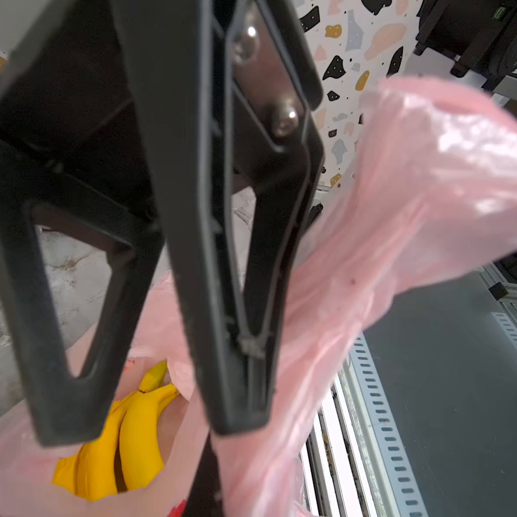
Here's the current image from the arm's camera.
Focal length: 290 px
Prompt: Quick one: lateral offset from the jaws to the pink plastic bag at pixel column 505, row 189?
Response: About 45 millimeters right.

